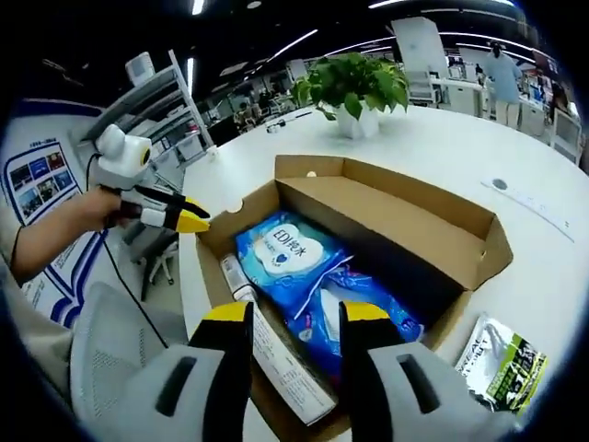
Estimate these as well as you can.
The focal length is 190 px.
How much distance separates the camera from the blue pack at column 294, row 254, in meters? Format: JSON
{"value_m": 0.233}

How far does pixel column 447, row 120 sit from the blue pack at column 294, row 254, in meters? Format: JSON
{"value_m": 0.784}

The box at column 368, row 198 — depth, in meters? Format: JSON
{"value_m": 0.255}

